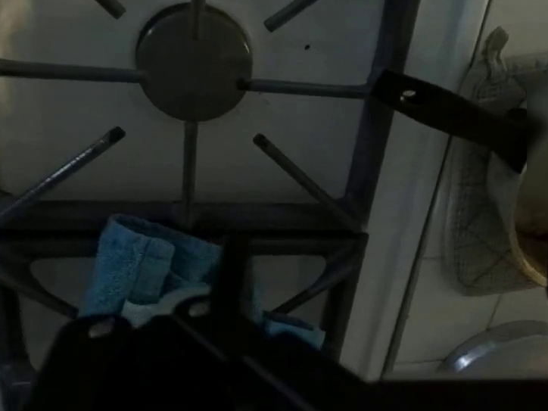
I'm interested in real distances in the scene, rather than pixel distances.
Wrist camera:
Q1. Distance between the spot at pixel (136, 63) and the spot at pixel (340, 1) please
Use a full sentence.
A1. The spot at pixel (136, 63) and the spot at pixel (340, 1) are 4.9 inches apart.

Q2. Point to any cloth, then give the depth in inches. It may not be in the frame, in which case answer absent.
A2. (129, 264), 13.6 inches

